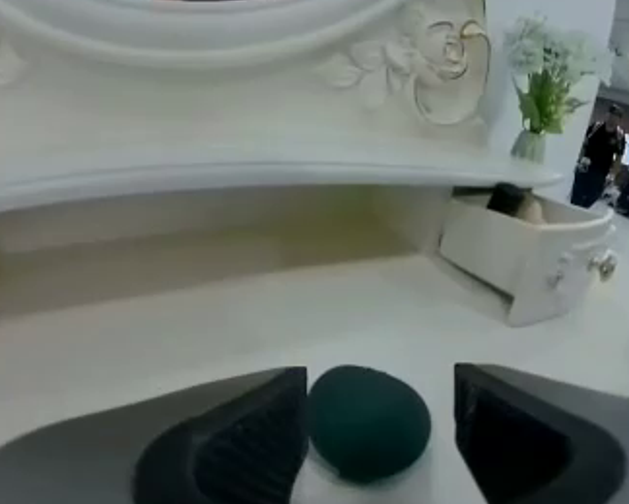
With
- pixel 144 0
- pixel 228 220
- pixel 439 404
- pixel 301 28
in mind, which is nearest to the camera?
pixel 439 404

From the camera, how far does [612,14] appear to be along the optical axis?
347 millimetres

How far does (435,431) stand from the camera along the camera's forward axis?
12.0cm

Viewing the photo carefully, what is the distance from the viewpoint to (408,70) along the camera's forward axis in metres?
0.25

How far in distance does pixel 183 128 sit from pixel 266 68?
0.08 metres

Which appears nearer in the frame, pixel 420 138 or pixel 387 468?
pixel 387 468

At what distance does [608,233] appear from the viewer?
17.2cm

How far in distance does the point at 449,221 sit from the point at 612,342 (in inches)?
6.64

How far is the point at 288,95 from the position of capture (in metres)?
0.23

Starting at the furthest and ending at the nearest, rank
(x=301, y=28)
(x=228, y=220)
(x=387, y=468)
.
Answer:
(x=228, y=220), (x=301, y=28), (x=387, y=468)

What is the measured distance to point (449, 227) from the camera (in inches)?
9.20

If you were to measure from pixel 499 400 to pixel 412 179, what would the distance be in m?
0.14

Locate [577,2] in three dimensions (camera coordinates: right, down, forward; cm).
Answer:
(48.7, -48.9, 29.6)

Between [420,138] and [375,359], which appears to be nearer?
[375,359]

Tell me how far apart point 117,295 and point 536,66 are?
435mm

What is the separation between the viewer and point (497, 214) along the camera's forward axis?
186 millimetres

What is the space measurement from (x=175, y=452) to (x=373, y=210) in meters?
0.28

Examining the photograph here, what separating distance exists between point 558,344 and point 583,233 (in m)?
0.08

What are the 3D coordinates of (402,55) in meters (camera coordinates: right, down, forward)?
(0.079, -0.194, 0.238)

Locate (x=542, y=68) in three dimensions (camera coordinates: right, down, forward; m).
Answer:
(0.248, -0.207, 0.224)

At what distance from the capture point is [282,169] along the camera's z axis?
5.90 inches

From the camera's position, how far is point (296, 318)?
18.6 centimetres

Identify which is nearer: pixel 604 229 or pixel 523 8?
pixel 604 229
